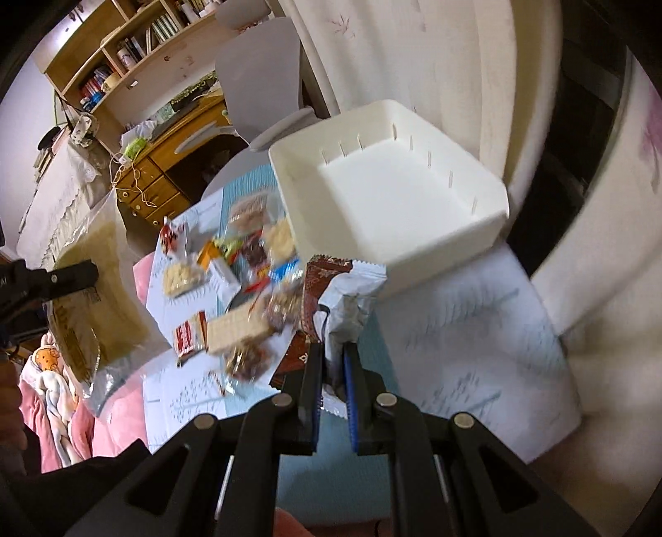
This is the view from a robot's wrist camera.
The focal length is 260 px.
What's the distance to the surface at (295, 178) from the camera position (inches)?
18.0 inches
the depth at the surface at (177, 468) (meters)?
0.043 meters
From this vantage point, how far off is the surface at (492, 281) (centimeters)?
26.9 centimeters
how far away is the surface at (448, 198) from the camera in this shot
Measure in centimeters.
34.6 centimeters
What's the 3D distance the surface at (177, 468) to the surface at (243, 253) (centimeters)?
36.3 centimeters
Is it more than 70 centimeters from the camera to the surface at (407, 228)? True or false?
false
